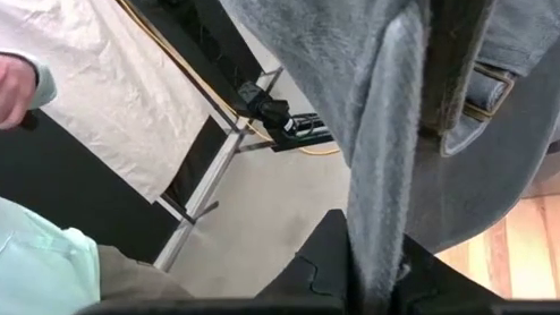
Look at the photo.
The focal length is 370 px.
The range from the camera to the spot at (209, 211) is 2.4 meters.
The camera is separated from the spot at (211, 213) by 2.4 meters.
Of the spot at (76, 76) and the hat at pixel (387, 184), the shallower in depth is the hat at pixel (387, 184).
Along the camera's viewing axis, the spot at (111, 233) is 2.0 meters out.
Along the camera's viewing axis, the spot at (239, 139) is 2.8 meters out.
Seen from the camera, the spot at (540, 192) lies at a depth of 0.4 meters.
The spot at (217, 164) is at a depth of 2.6 meters.
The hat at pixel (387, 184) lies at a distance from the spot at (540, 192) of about 0.5 meters.
